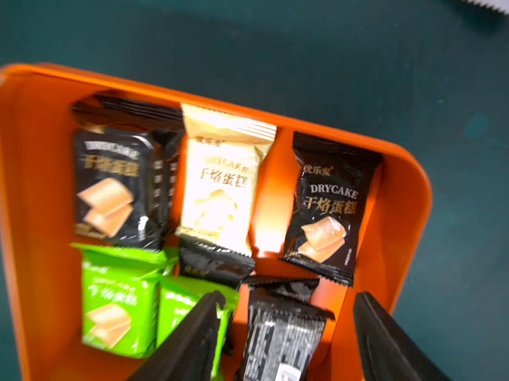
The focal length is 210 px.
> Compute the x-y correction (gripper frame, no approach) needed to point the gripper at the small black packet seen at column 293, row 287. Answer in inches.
Right: 0.4 inches / down: 1.3 inches.
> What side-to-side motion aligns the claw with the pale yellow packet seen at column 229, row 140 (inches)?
Left: 1.2 inches.
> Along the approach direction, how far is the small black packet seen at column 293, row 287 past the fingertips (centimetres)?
Approximately 3.9 centimetres.
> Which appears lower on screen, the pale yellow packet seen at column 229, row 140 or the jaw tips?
The jaw tips.
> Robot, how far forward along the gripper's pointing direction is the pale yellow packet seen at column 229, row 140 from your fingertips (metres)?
Approximately 0.066 metres.
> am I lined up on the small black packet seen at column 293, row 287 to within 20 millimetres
No.
